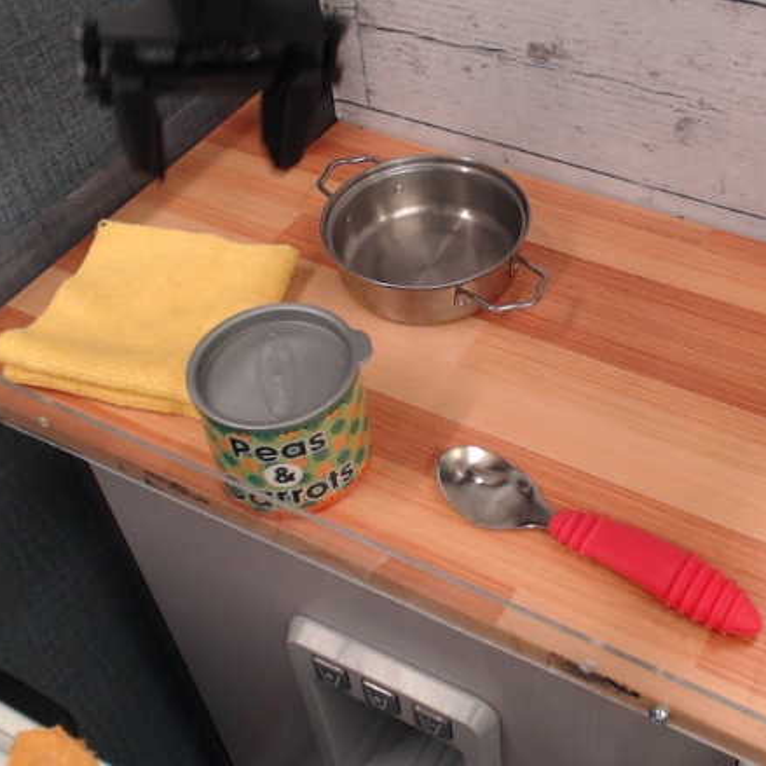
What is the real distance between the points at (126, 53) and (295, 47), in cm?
6.5
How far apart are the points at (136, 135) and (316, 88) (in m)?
0.07
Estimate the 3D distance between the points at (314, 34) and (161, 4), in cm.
5.9
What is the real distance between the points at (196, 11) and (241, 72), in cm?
3.8
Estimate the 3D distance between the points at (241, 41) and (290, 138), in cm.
5.1
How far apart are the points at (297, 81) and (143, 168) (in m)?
0.07
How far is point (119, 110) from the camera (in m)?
0.40
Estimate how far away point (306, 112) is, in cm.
43.4
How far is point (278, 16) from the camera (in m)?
0.42
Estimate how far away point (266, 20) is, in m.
0.41
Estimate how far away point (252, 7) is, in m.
0.39
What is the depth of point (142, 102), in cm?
40.2
